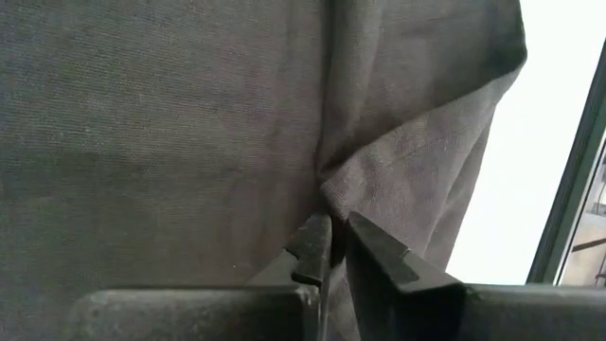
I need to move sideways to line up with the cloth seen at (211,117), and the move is 41 millimeters left.
